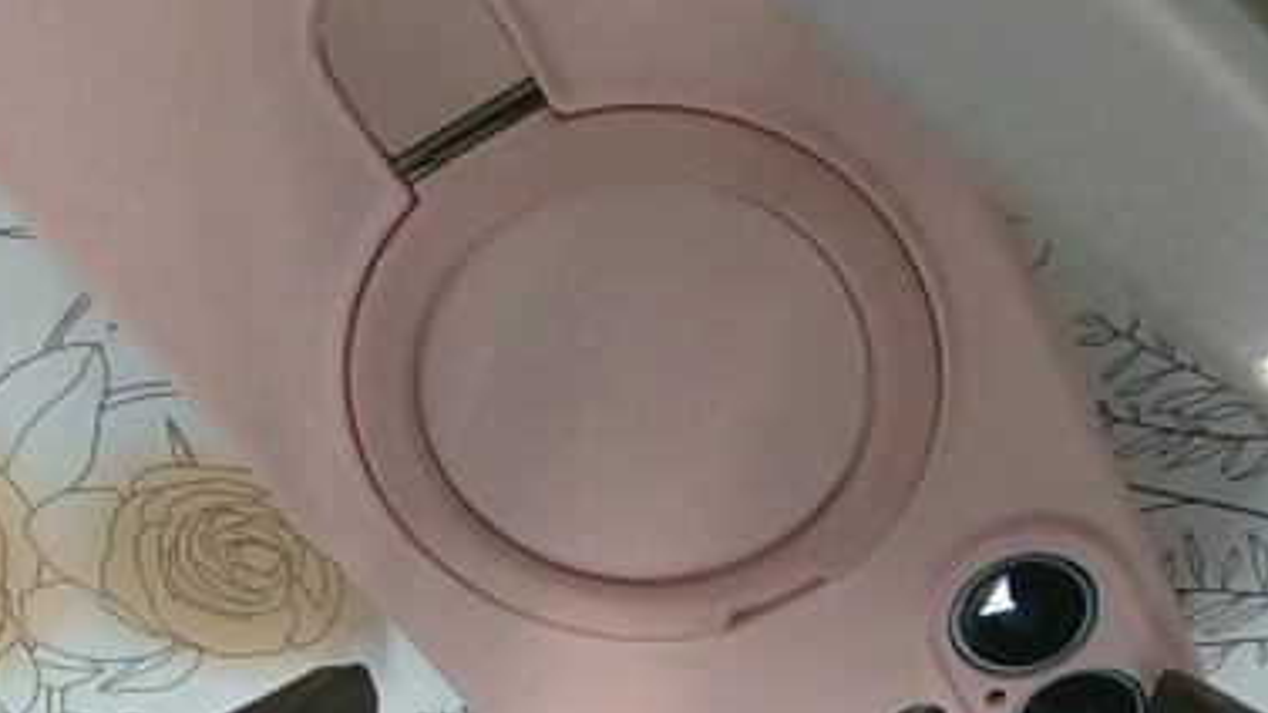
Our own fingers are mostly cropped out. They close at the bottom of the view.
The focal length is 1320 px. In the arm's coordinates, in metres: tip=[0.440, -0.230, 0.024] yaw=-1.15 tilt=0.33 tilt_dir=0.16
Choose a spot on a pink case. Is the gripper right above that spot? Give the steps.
Pink case: at (664, 398)
Where the gripper would land: (751, 690)
Gap right in the picture ≈ -0.009 m
Gap up in the picture ≈ 0.039 m
Picture right, in the arm's axes = (cos(yaw), sin(yaw)) = (cos(-1.15), sin(-1.15)) = (0.408, -0.913)
Picture up, in the arm's axes = (-sin(yaw), cos(yaw)) = (0.913, 0.408)
Move = gap right × picture right + gap up × picture up = -0.009 × (0.408, -0.913) + 0.039 × (0.913, 0.408) = (0.032, 0.024) m
New position = tip + move = (0.440, -0.230) + (0.032, 0.024) = (0.472, -0.206) m
Length of the move = √(0.032² + 0.024²) = 0.040 m
Lined up (within 0.02 m)? 0.040 ≥ 0.02, so no
